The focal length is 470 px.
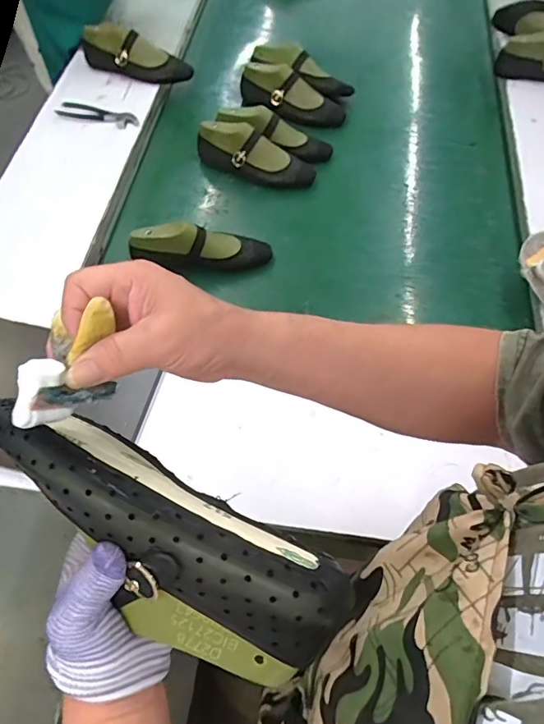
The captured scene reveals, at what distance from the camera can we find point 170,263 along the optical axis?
90.6 cm

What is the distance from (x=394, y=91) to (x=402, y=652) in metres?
1.378

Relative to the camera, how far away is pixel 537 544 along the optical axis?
0.239m

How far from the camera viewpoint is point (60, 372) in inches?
11.38

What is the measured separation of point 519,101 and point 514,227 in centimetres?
33.3

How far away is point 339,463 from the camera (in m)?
0.711

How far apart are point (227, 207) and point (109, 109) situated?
1.308 ft

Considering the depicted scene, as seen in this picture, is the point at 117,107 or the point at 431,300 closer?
the point at 431,300

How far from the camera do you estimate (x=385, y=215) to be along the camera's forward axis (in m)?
1.011

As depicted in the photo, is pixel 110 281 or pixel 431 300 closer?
pixel 110 281

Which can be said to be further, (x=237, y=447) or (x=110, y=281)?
(x=237, y=447)

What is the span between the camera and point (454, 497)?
33.1cm

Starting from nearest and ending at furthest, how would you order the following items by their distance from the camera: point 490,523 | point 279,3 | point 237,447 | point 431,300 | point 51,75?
point 490,523 < point 237,447 < point 431,300 < point 51,75 < point 279,3

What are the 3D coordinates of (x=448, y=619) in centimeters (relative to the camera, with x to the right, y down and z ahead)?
(8.8, 12.9, 23.7)

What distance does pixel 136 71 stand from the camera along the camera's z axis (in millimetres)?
1158

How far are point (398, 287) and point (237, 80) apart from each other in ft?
2.519

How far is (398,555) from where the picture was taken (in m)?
0.333

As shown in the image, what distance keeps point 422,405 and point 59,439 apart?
0.869 ft

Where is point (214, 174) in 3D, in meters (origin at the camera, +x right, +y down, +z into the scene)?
(-0.132, -0.428, 1.083)

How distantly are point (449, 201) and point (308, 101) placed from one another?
1.390 ft

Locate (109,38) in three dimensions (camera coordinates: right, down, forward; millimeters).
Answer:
(-387, -772, 1131)

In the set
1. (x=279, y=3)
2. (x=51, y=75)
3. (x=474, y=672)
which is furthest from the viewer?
(x=279, y=3)

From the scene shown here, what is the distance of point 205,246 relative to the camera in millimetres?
908
